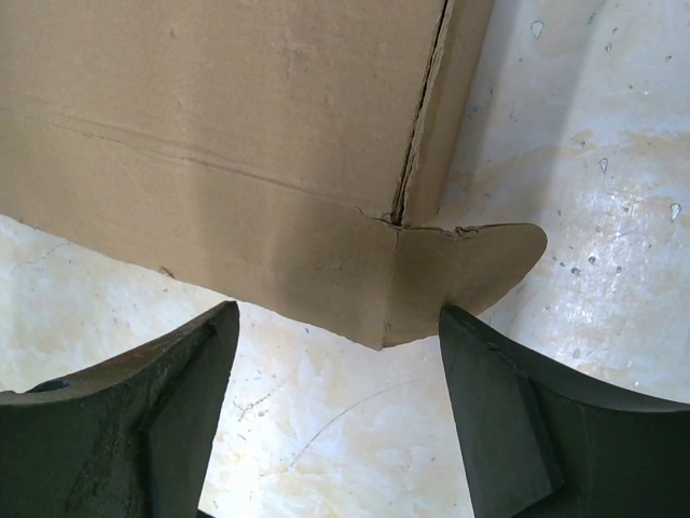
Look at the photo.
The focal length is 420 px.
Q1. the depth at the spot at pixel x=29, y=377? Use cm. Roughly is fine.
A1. I'd estimate 32 cm.

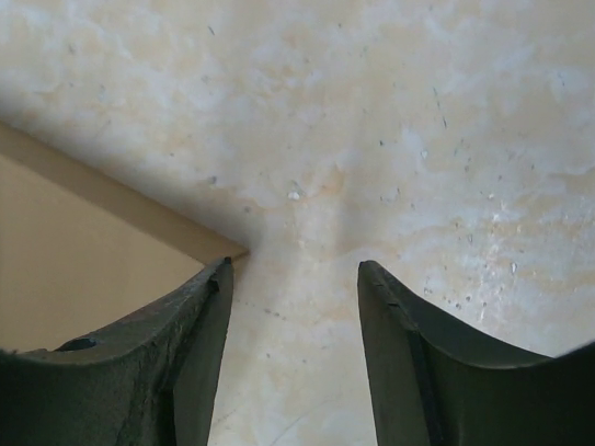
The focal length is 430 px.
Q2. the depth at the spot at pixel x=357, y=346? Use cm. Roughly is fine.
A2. I'd estimate 28 cm.

